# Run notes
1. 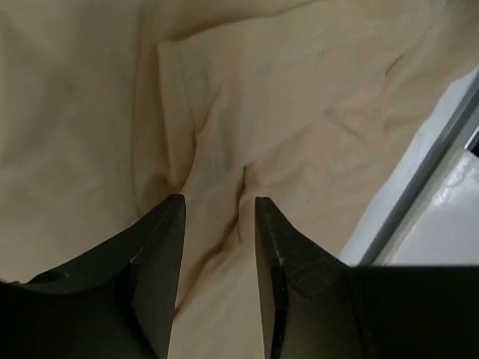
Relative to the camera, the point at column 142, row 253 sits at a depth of 9.4 cm.
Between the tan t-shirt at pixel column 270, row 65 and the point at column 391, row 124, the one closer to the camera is the tan t-shirt at pixel column 270, row 65.
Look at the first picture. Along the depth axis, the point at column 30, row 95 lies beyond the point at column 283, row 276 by 7.2 cm.
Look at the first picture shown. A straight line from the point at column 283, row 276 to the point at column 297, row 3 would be 14.2 cm long.
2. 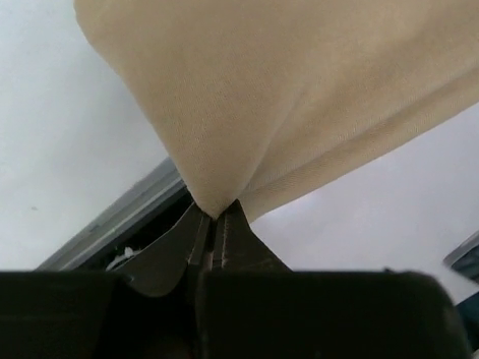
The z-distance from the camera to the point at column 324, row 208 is 43.3 cm.
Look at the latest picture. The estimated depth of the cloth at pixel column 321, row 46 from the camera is 16.8 cm.
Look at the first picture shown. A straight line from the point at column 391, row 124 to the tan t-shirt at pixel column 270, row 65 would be 10.7 cm long.
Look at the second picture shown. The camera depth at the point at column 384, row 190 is 44.5 cm.
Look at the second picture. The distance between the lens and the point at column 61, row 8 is 24.0 cm.
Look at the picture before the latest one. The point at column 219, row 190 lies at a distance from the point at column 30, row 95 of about 9.9 cm.
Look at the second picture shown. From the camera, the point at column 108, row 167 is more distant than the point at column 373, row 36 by 15.4 cm.
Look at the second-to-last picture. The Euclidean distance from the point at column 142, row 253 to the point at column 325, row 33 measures 14.0 cm.
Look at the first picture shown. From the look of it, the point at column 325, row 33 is 18.5 cm from the camera.
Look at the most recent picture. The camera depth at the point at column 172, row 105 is 16.0 cm.
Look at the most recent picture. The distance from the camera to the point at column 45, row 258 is 36.3 cm.
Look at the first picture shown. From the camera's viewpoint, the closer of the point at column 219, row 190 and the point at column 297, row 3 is the point at column 297, row 3.
